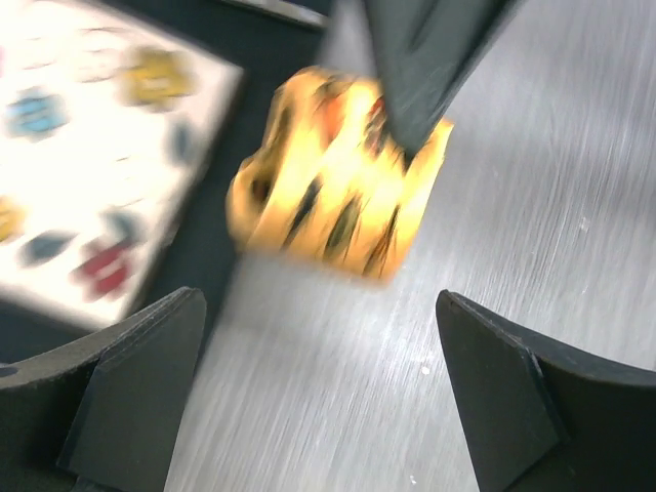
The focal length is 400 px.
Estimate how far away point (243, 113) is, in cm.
30.3
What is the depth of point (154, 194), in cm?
28.0
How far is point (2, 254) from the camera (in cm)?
26.4
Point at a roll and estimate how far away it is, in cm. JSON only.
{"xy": [338, 195], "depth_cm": 14.3}
